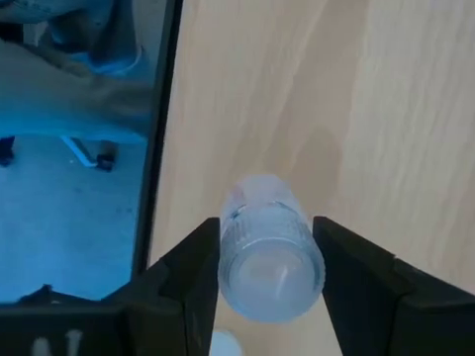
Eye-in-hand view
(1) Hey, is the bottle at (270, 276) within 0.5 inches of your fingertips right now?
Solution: no
